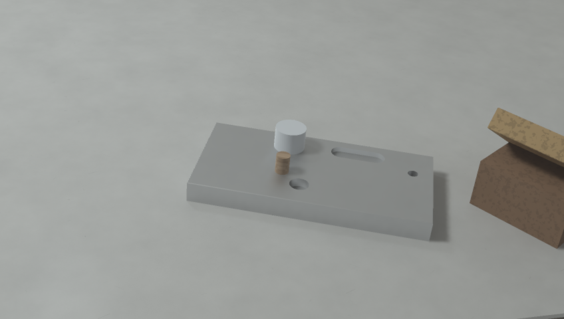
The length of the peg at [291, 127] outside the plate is 2.2 centimetres.
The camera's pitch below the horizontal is 32°.
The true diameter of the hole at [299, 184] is 1.8 centimetres.
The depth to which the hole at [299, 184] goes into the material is 0.8 centimetres.
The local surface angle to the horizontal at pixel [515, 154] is 0°.
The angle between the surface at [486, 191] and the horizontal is 90°.
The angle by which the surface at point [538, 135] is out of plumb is 33°.
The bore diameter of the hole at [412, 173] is 1.0 centimetres.
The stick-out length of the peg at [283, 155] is 1.8 centimetres.
